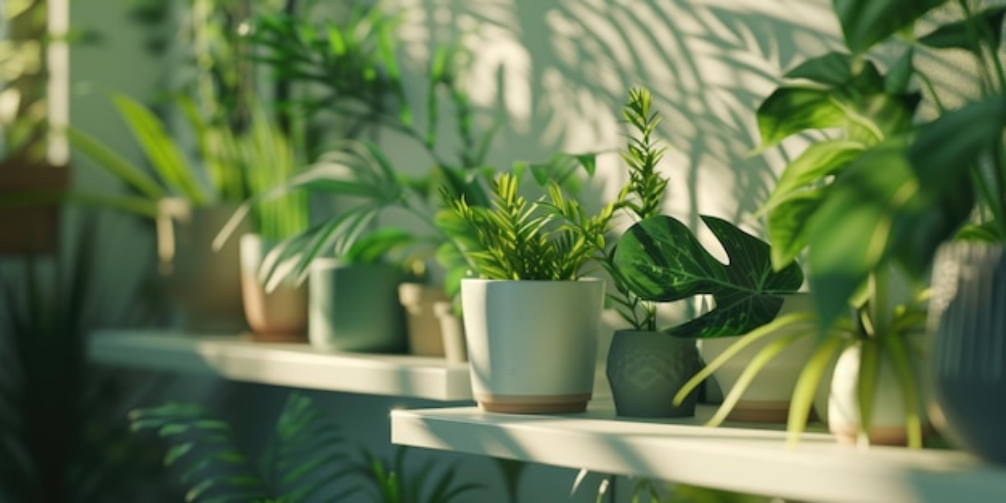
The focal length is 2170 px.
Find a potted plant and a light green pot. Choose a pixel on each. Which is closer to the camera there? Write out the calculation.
Potted plant: at (642, 343), depth ≈ 222.3 cm
Light green pot: at (355, 307), depth ≈ 269.6 cm
Depths: 222.3 < 269.6
Answer: potted plant
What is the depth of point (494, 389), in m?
2.231
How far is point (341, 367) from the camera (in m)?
2.579
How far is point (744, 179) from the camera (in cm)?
240.7
